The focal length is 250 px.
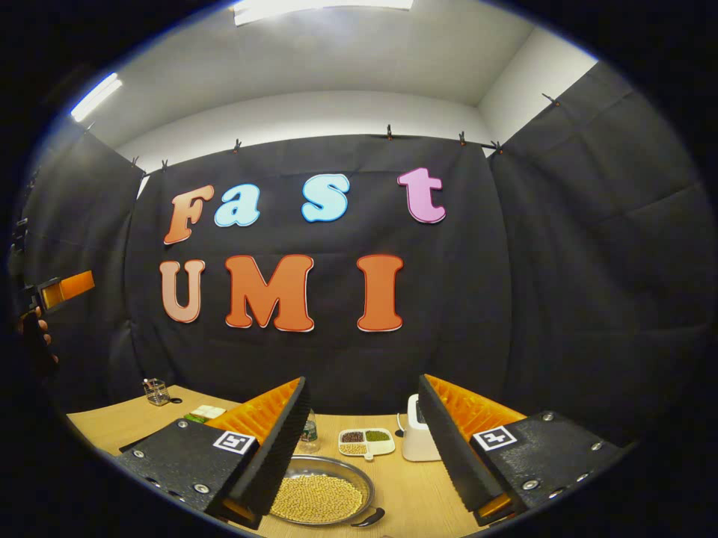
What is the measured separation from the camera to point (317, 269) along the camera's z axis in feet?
2.332

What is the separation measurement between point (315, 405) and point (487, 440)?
2.466ft

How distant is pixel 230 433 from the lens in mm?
65

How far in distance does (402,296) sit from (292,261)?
347 mm

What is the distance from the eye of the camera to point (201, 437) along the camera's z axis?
0.185 ft

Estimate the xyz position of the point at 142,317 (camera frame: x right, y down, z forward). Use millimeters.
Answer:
(-868, 189, 679)

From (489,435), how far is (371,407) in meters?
0.732

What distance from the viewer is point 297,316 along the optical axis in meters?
0.690

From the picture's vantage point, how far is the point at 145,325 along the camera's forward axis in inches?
26.62

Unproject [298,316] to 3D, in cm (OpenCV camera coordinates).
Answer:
(-17.7, 15.4, 69.0)

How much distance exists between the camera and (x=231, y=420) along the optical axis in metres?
0.082

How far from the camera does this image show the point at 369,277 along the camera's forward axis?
0.715 meters

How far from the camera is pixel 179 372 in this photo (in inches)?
26.05

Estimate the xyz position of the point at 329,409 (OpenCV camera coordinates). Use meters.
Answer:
(-0.092, 0.498, 0.658)

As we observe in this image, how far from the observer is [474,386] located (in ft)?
2.235
